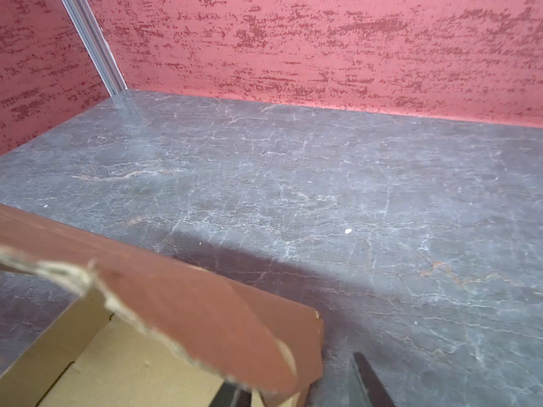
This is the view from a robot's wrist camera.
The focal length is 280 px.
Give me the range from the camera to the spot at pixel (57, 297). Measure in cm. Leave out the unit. 30.6
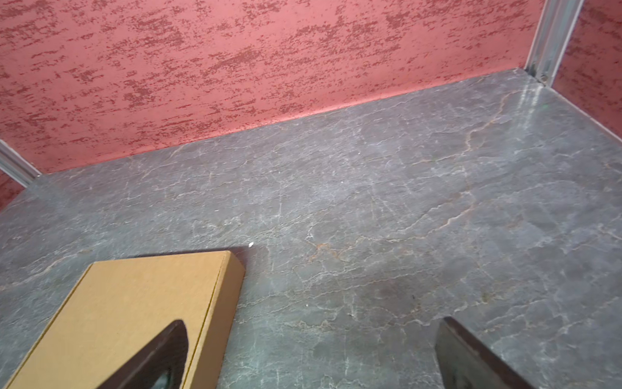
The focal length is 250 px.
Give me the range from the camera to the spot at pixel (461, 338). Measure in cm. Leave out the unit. 8.2
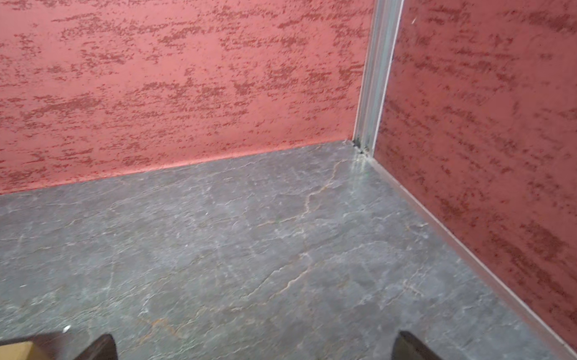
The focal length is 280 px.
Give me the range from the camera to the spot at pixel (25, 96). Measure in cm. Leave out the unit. 39.6
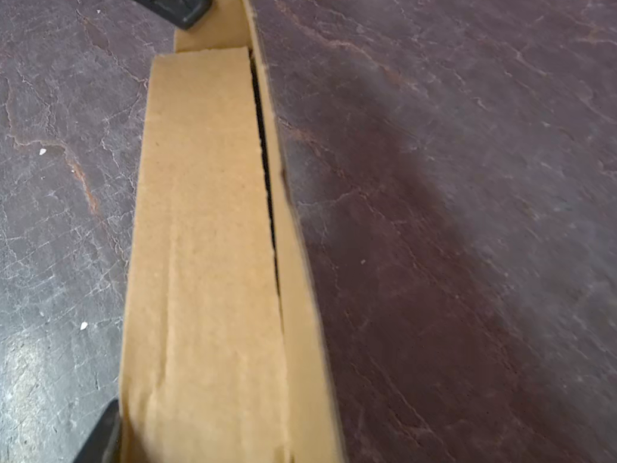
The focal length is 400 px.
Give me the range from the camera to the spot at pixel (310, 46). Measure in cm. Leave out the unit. 37.7
